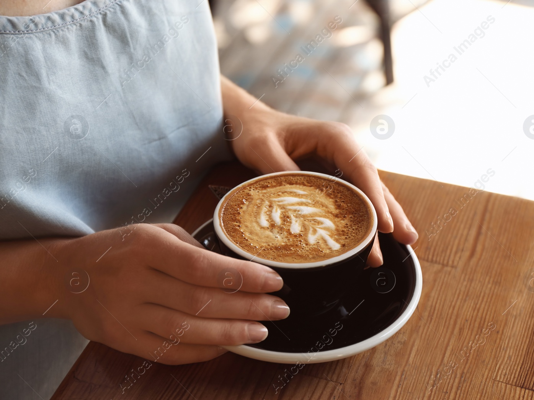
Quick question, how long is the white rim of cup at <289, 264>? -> 9.8 centimetres
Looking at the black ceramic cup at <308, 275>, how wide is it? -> 9.3 centimetres
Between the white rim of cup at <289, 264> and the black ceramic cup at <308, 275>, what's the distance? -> 1.3 centimetres
